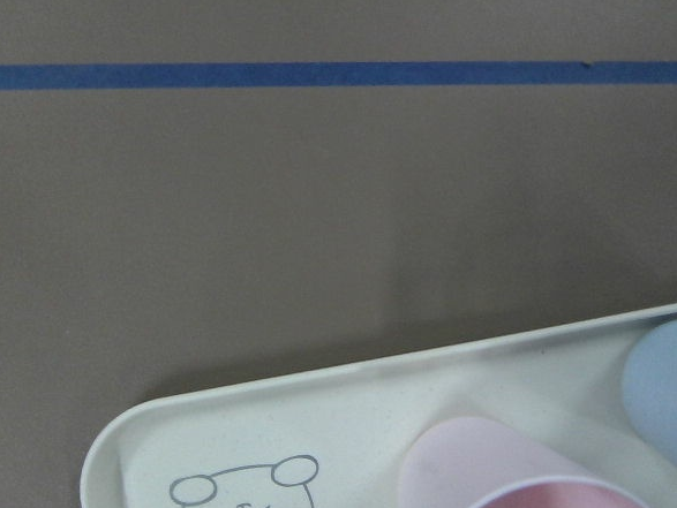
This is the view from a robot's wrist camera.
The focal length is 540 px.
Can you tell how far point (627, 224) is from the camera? 228 millimeters
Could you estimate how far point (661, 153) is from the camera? 228 millimeters
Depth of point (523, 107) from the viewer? 225 millimeters
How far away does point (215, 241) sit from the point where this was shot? 218 millimeters
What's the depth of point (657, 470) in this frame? 227 millimeters
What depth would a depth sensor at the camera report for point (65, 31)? 214 millimeters
